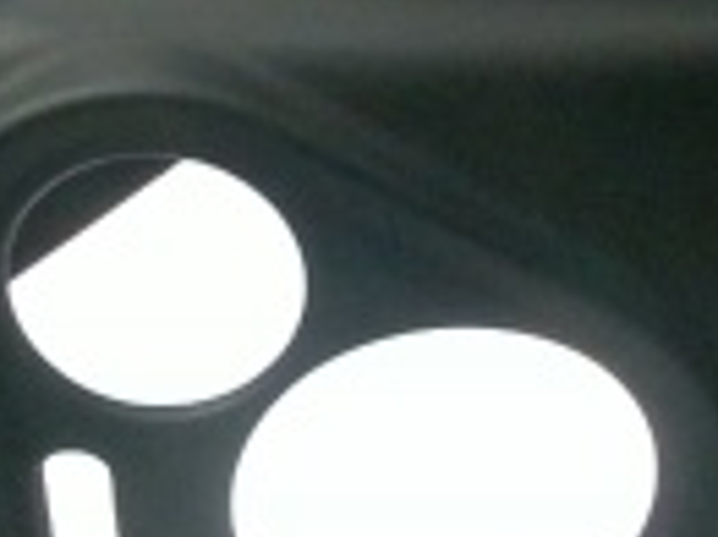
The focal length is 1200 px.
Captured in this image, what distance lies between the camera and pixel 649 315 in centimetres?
7.5

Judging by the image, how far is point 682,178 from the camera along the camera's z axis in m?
0.07

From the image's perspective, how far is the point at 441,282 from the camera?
0.07 metres

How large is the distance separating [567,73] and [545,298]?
0.01m

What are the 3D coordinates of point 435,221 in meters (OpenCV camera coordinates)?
(0.005, -0.003, 0.071)

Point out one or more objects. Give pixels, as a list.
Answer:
- black phone case (496, 468)

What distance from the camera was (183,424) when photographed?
77 mm

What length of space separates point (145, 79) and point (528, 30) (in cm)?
2.2

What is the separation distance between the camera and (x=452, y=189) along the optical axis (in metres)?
0.07

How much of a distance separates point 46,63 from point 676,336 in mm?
42

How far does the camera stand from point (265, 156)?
0.07m

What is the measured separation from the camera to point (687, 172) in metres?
0.07

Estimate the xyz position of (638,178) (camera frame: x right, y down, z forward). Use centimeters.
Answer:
(1.7, -0.5, 7.2)

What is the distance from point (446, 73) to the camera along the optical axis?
0.07m
